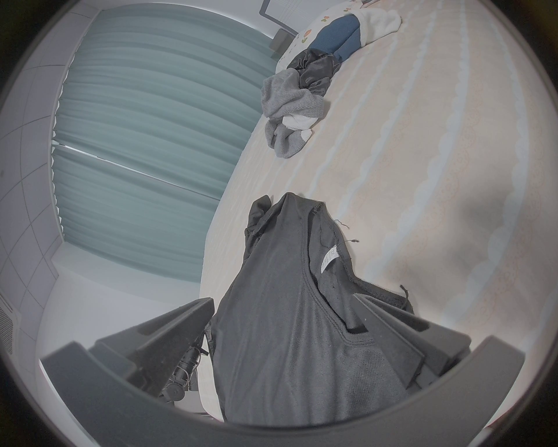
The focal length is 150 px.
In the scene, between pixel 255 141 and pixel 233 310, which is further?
pixel 255 141

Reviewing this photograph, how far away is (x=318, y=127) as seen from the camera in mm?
270

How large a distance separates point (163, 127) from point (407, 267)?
174.5cm

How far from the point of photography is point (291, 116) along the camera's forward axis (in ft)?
0.98

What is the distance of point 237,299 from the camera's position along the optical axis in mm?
326

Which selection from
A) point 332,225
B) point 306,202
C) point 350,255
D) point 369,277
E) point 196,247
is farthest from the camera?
point 196,247

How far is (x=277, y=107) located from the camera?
11.78 inches

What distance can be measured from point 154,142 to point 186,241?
1.24 metres

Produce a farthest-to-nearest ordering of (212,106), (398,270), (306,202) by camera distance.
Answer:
1. (212,106)
2. (306,202)
3. (398,270)

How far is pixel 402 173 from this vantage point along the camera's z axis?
11.9cm

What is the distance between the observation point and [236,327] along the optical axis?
30.1 centimetres

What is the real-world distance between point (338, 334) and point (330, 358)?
29 millimetres

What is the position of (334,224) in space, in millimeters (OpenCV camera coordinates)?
(68, 0, 177)

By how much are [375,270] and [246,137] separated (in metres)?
1.53

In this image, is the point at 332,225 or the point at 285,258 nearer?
the point at 332,225

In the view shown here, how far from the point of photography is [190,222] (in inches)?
65.29

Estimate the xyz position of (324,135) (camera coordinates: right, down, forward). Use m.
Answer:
(0.084, -0.163, 0.246)

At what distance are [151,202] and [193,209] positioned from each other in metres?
0.51

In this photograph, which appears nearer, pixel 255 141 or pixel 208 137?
pixel 255 141

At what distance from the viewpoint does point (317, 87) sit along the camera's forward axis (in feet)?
0.93

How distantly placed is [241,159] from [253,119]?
0.55m

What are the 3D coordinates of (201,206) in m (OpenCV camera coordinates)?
(-0.874, -0.204, 1.588)

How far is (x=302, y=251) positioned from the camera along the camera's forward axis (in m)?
0.21
